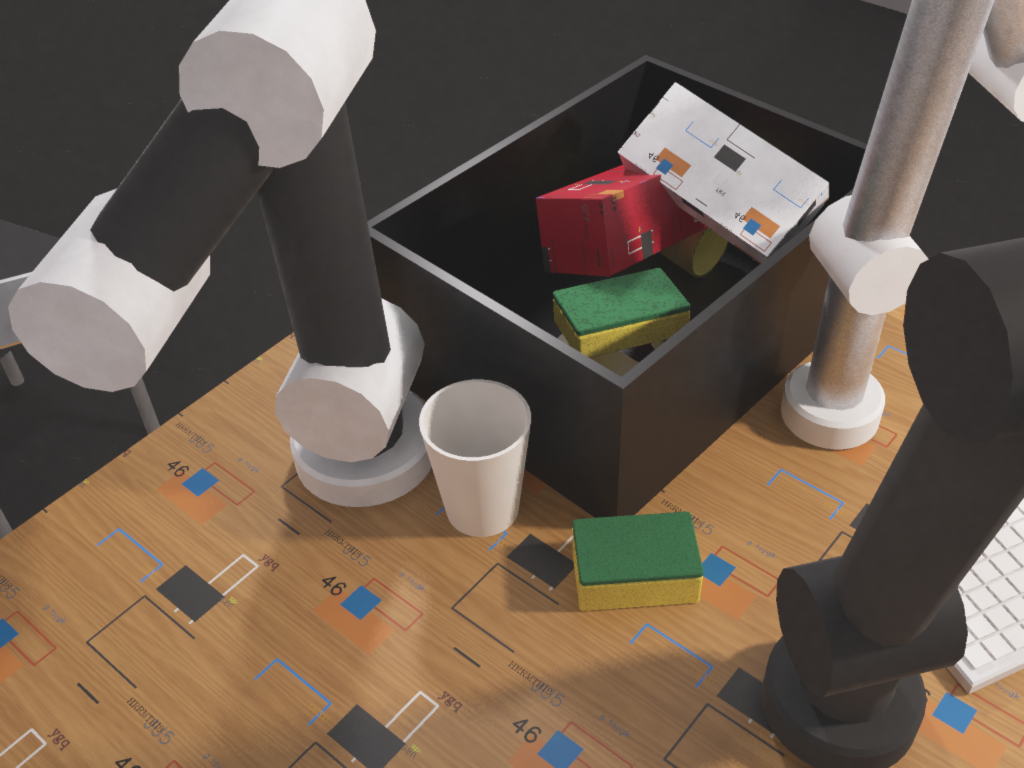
Width across the cup at 477,432, please. 7.9 centimeters.
How long does the sponge at 620,312 measure from end to end? 10.8 centimeters.
Edge to edge, how wide is the box at 609,223? 13.3 centimeters.
